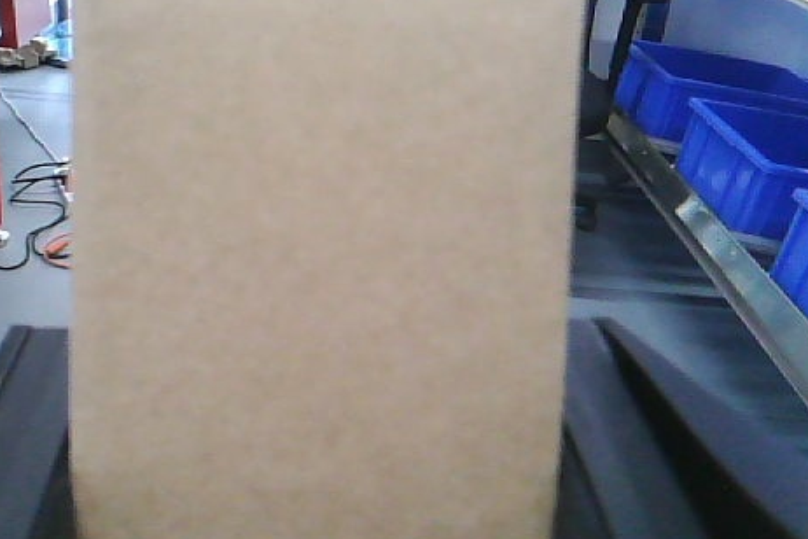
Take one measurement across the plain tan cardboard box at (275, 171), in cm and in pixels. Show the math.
True size ≈ 4.4 cm
Opposite edges: (77, 171), (572, 171)
Size in pixels = 572 - 77 = 495 px
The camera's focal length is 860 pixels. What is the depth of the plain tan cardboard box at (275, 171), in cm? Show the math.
Distance from the camera = focal length × true size / size in pixels = 860 × 4.4 / 495 = 7.6 cm
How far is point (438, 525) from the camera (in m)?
0.080
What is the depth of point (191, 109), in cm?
7.7
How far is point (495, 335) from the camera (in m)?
0.079
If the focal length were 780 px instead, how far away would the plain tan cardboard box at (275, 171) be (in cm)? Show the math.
Distance from the camera = focal length × true size / size in pixels = 780 × 4.4 / 495 = 6.9 cm
